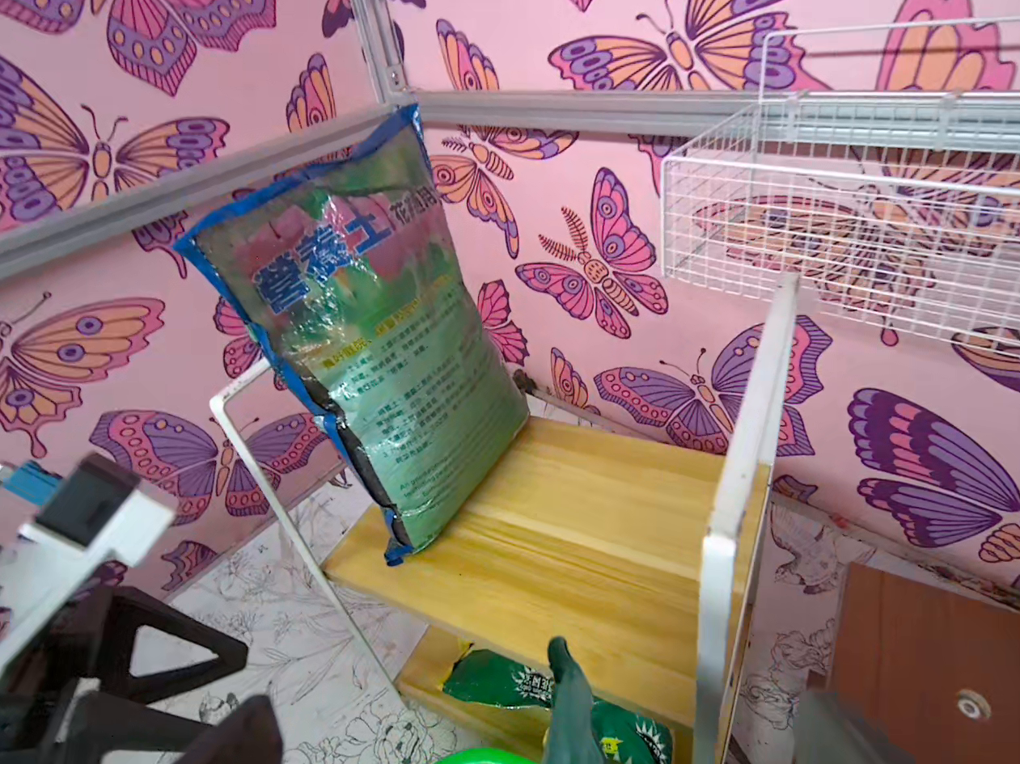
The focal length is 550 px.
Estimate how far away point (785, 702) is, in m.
0.490
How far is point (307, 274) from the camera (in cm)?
31.7
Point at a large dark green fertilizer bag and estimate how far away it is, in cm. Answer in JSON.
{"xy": [329, 255], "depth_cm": 32.2}
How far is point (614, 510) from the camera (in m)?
0.407
